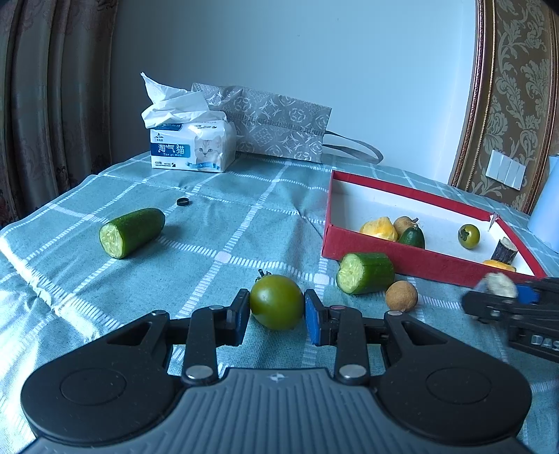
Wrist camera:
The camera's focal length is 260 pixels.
Is the glossy green tomato seen at x=277, y=302 less than 30 cm away from where the picture was taken?
[1] No
[2] Yes
[2]

Is the brown longan seen at x=402, y=295 less than 10 cm away from where the picture was taken?
[1] No
[2] Yes
[1]

Is the worktop seen at x=217, y=224 less than 40 cm away from where the picture was taken?
[1] No
[2] Yes
[2]

Is the cut cucumber chunk seen at x=365, y=278 less than 13 cm away from where the picture was taken?
[1] Yes
[2] No
[2]

